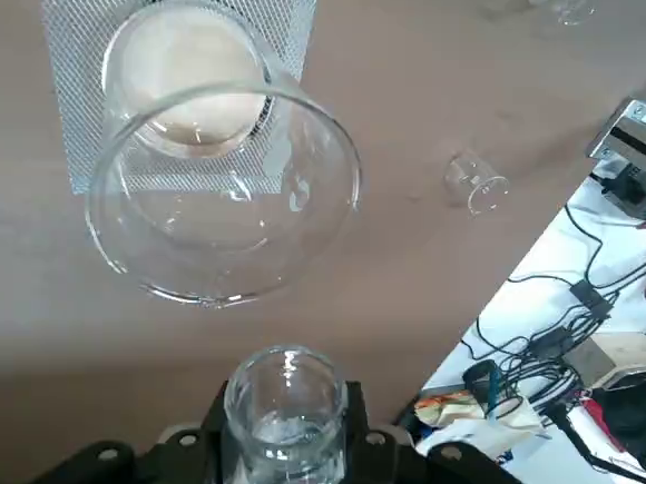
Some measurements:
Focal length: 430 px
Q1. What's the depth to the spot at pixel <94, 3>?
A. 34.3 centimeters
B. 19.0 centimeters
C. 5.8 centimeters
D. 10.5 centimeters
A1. B.

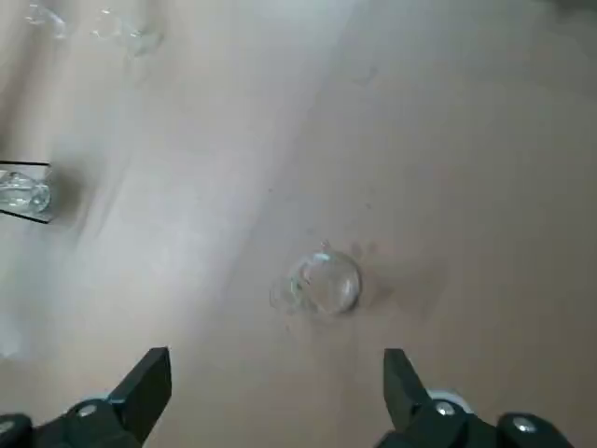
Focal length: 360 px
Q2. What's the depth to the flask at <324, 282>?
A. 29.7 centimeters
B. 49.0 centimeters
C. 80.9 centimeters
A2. B.

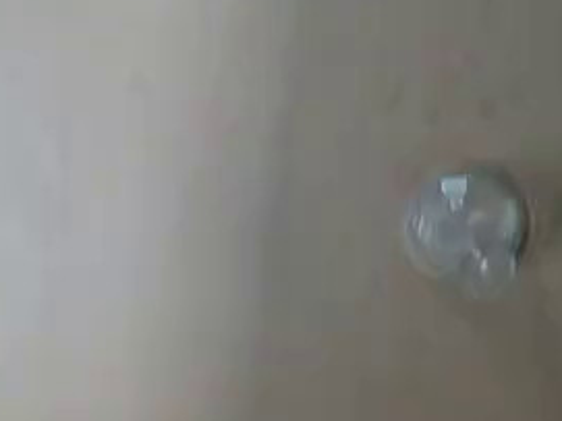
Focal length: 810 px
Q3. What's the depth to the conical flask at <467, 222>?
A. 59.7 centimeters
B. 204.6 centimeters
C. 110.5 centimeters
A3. A.

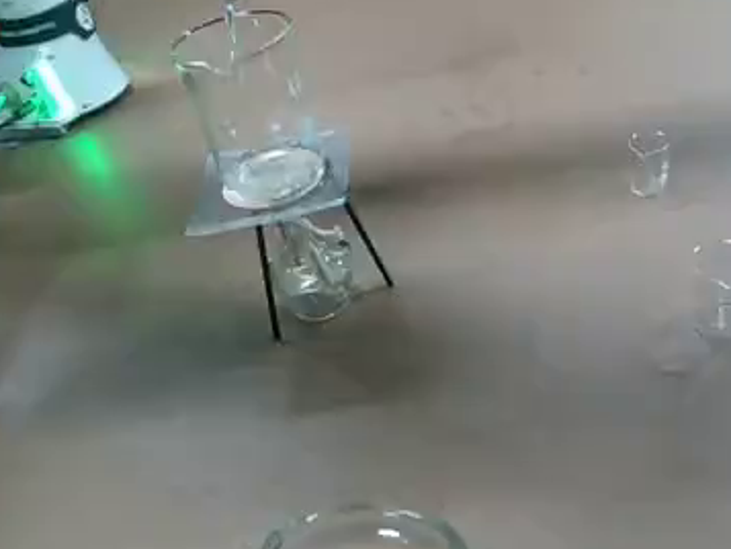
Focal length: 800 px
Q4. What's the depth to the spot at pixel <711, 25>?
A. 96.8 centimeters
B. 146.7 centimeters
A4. A.

